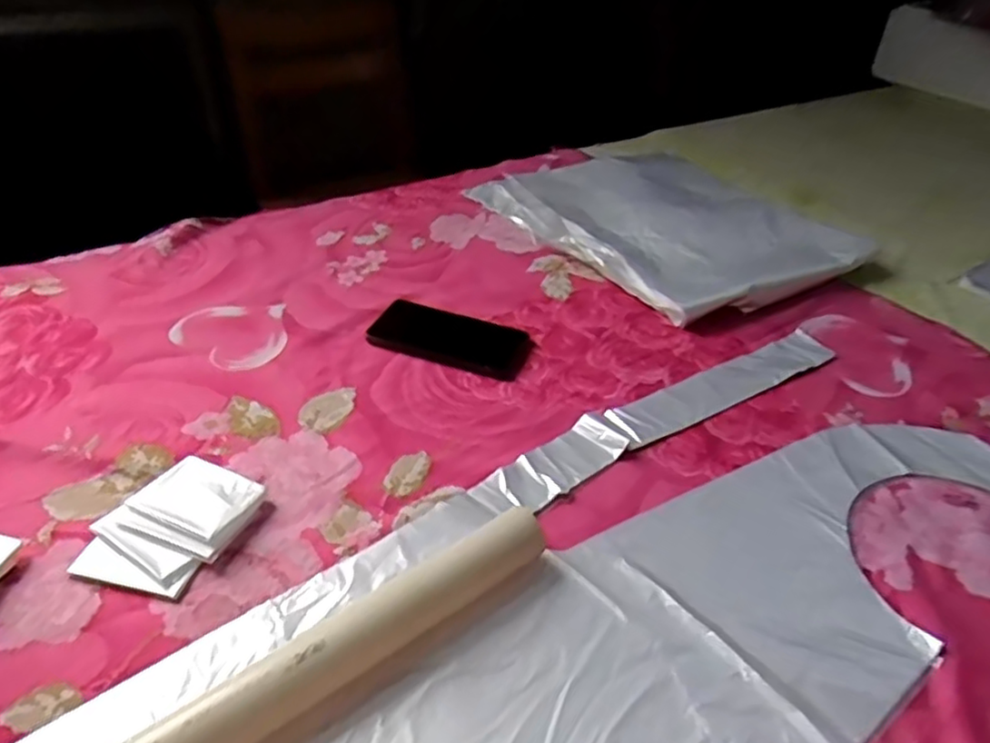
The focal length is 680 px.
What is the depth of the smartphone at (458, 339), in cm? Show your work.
Edges: (376, 319), (525, 360)
Physical size parallel to the image plane ≈ 16.6 cm
Apparent size = √((525 - 376)² + (360 - 319)²) = 155 px
Distance from the camera = focal length · physical size / apparent size = 680 · 16.6 / 155 = 72.8 cm
